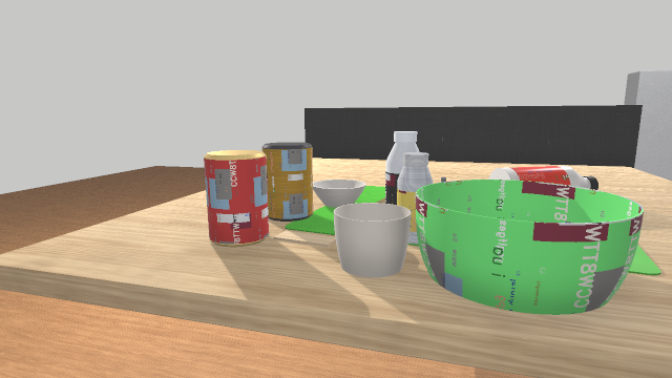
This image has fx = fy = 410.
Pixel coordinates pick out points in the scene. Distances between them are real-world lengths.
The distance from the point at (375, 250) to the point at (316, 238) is 5 inches.
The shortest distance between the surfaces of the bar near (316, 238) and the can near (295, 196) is 2 inches.
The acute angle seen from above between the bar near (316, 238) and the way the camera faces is 66°.
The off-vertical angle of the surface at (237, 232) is 0°.
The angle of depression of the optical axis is 11°.
